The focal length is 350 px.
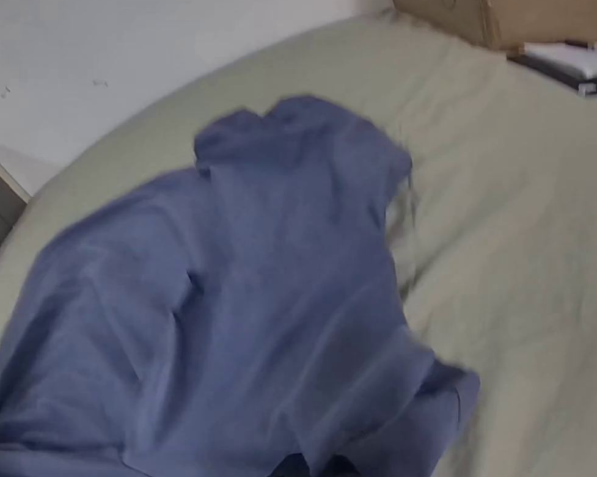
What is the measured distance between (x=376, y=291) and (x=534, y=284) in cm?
10.2

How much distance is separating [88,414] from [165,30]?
107.1cm

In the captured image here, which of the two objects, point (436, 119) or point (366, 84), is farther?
point (366, 84)

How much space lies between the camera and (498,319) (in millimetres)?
175

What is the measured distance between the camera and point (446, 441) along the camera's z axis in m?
0.136

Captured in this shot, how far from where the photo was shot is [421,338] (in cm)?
18.5

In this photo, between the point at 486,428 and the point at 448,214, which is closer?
the point at 486,428

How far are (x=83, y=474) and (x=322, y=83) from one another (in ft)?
1.858

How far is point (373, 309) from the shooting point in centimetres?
20.8

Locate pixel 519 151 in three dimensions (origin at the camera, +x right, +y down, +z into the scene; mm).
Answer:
(192, -87, 267)

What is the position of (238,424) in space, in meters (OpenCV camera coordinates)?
(-0.038, 0.111, 0.187)

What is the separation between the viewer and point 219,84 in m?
0.800

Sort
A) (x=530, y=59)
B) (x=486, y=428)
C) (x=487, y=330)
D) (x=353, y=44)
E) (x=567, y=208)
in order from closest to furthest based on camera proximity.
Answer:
(x=486, y=428), (x=487, y=330), (x=567, y=208), (x=530, y=59), (x=353, y=44)

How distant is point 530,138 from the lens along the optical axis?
10.78 inches

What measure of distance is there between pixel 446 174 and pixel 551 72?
27.8 centimetres

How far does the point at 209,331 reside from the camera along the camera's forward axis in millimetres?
234

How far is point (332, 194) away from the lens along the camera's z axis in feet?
0.926

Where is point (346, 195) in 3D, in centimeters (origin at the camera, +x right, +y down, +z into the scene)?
(3.8, -3.6, 27.9)

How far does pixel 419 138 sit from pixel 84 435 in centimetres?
39.5

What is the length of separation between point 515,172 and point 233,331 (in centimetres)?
25.4

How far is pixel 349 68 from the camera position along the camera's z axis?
540 mm

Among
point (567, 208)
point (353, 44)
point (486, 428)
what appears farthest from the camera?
point (353, 44)

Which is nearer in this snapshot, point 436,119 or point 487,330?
point 487,330
